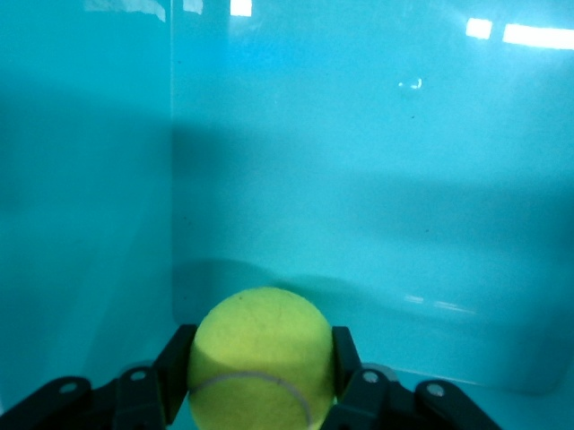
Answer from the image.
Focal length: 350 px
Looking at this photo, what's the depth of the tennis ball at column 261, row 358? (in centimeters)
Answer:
Looks like 12.1 centimeters.
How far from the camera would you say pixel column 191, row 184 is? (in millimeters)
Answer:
Roughly 181 millimeters from the viewpoint.
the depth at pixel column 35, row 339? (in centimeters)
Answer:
Roughly 11.8 centimeters from the viewpoint.
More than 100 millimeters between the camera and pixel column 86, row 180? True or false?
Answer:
True
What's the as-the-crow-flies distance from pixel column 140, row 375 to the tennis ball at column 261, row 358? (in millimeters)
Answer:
I'd say 40 millimeters.
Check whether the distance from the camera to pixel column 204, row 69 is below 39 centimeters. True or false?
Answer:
True
